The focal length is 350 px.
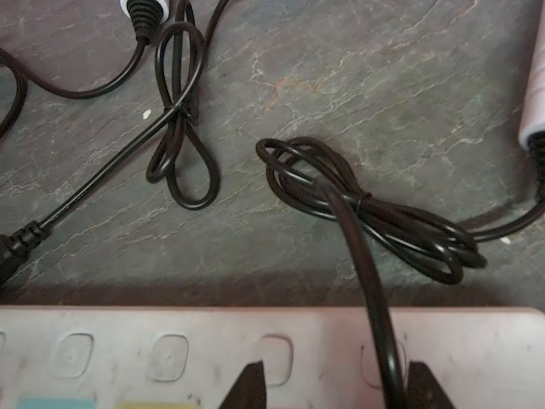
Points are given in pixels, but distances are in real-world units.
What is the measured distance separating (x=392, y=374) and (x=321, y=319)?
0.211ft

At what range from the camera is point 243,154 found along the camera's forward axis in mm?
219

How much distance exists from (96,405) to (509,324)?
0.155 meters

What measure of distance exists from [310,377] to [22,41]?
1.182 ft

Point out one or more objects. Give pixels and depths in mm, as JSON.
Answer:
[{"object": "grey worktop", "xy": [383, 43], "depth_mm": 226}]

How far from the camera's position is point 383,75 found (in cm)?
21.4

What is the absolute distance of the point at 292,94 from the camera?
0.751 feet

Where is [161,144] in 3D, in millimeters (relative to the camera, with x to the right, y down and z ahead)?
(-63, -34, 223)

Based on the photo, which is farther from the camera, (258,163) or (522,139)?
(258,163)

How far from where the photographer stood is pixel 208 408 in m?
0.136

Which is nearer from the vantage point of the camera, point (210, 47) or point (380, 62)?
point (380, 62)

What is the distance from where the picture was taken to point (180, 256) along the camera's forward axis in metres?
0.202

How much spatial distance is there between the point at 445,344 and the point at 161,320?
0.111 m

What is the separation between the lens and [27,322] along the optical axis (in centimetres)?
17.5

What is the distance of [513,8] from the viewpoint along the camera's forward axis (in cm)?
20.6

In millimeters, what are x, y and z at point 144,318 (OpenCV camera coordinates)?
(-50, 43, 159)

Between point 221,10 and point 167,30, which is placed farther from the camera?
point 221,10

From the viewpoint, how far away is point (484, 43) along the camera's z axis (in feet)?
0.659
